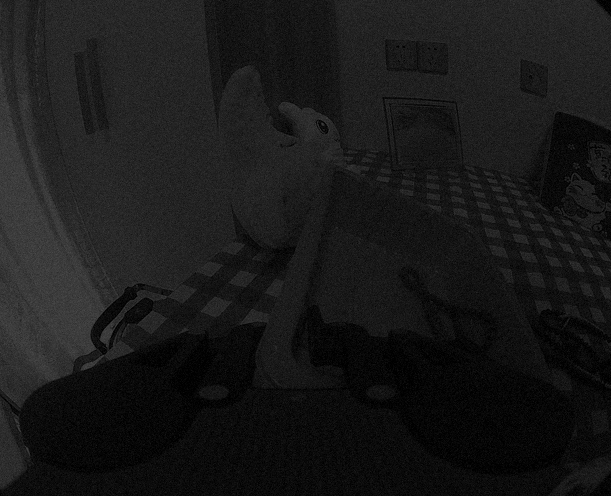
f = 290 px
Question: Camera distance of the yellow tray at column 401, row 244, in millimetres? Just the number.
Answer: 330

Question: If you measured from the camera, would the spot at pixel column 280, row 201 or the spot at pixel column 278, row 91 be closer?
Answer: spot at pixel column 280, row 201

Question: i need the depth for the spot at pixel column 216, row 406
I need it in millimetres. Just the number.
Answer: 56

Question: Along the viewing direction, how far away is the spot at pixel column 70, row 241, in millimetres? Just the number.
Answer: 832

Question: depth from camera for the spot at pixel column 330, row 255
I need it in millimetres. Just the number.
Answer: 289

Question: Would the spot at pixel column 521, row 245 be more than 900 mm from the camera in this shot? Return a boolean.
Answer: False

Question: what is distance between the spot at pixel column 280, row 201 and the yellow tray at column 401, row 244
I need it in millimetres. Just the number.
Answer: 153

